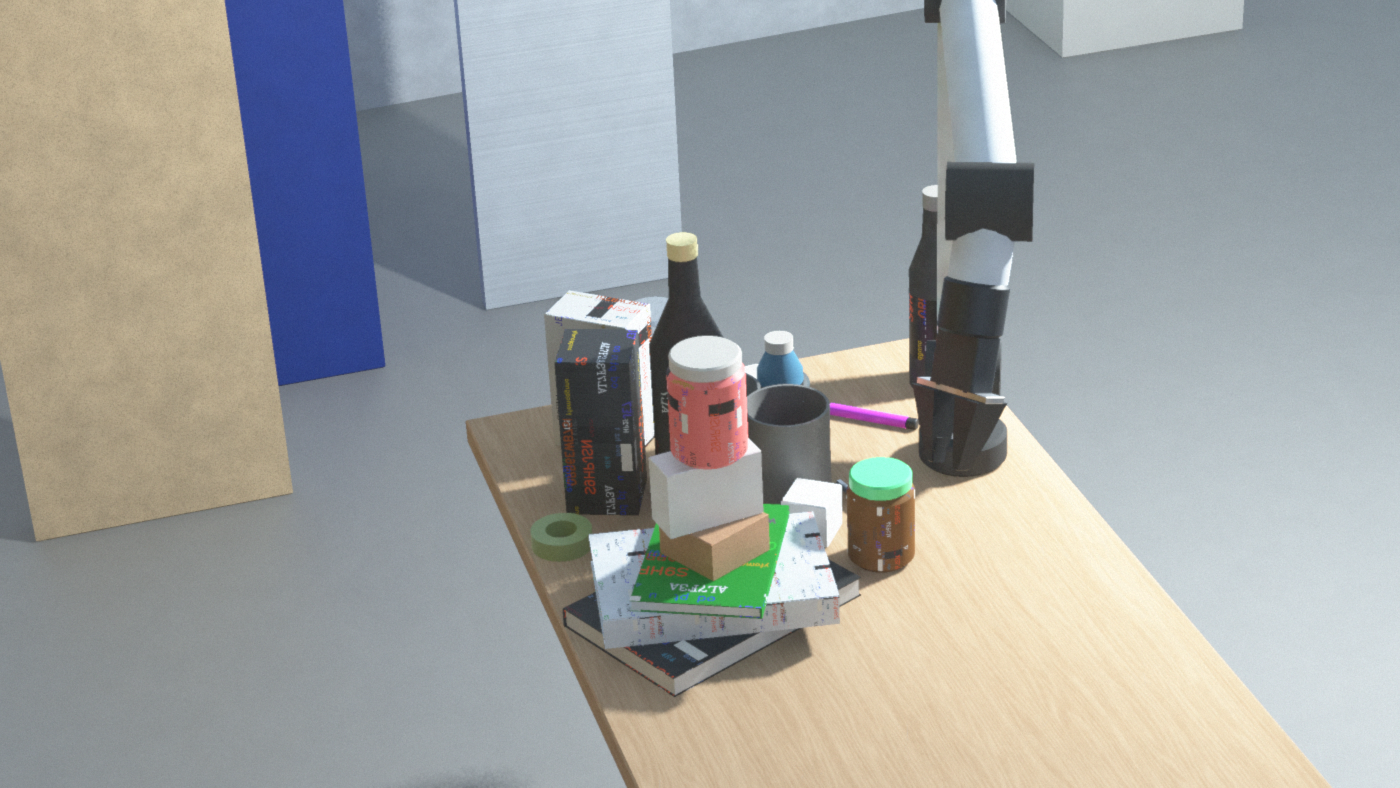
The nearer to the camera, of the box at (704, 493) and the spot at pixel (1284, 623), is the box at (704, 493).
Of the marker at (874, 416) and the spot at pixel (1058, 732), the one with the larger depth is the marker at (874, 416).
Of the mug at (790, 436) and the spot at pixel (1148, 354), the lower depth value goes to the mug at (790, 436).
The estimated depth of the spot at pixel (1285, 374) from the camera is 4.10 m.
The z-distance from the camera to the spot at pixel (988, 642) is 2.43 m.
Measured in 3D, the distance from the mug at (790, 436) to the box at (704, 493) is 0.21 m.
